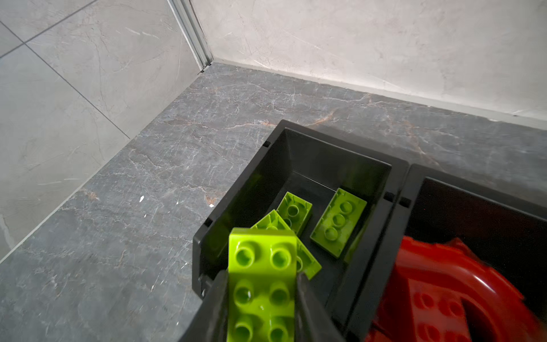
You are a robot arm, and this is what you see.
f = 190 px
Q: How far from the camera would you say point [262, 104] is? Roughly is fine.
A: 35 cm
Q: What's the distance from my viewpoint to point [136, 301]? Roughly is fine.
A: 23 cm
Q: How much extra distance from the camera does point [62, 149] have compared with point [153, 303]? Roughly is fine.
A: 17 cm
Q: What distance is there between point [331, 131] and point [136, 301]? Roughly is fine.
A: 33 cm
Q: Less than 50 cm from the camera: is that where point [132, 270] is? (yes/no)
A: yes
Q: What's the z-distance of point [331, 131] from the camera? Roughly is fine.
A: 28 cm
